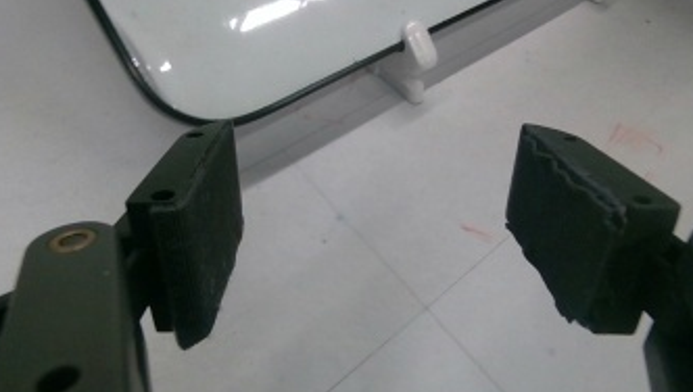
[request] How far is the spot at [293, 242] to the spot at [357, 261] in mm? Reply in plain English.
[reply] 27 mm or so.
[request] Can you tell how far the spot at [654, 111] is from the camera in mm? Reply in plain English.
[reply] 243 mm.
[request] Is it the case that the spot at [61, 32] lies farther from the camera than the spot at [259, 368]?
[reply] yes
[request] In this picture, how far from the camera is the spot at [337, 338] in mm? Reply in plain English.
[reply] 160 mm or so.
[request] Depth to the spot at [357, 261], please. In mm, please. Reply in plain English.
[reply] 177 mm, roughly.
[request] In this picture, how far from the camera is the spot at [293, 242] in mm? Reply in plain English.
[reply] Its depth is about 179 mm.
